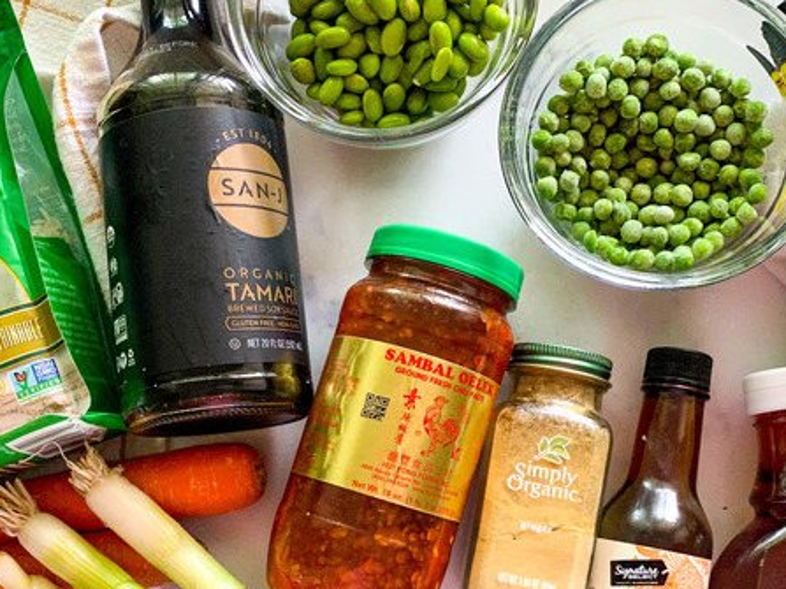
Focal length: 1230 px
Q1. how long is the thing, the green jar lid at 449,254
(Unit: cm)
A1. approx. 5.9 cm

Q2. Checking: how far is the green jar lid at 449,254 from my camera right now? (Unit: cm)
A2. approx. 47.0 cm

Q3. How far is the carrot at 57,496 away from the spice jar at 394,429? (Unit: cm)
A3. approx. 16.4 cm

